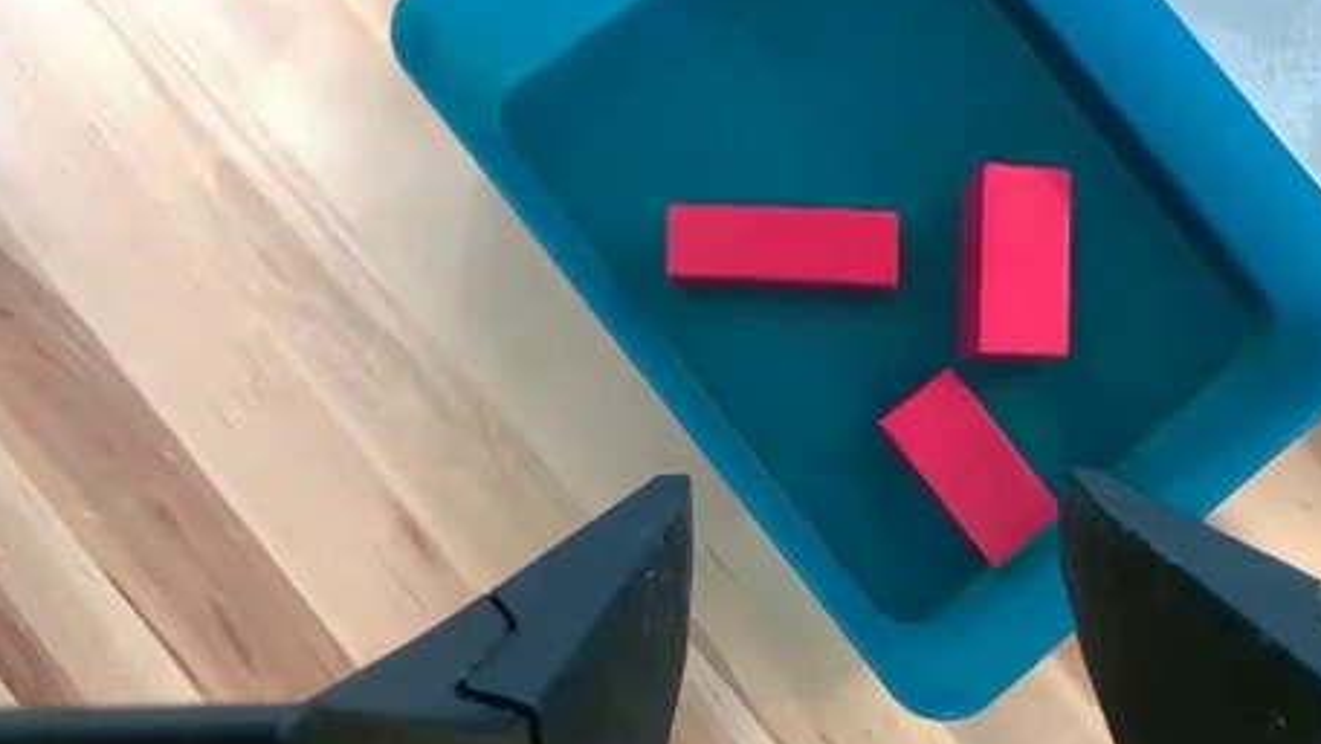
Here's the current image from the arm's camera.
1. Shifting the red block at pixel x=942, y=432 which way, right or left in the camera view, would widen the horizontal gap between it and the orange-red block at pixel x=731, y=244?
Right.
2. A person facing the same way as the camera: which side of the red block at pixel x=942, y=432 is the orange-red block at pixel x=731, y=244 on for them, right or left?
Left.
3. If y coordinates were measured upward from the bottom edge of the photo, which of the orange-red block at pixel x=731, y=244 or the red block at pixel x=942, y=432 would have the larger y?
The orange-red block.
